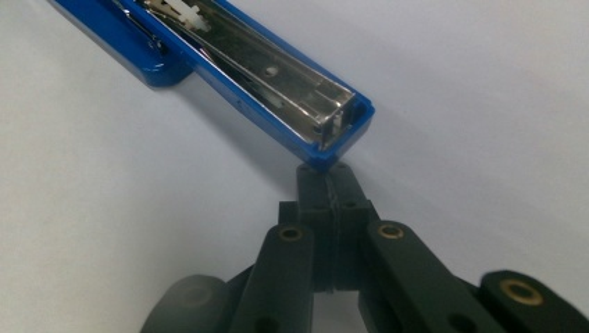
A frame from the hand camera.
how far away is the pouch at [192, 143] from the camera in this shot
I can't see the pouch here.
What's the camera's distance to the spot at [532, 158]?
Approximately 11.3 centimetres.
How far from the camera would you say the spot at [406, 36] is?
Approximately 13.7 centimetres.
Can you tell how far the empty metal rail at [278, 77] is from the camera?
Approximately 9.8 centimetres.
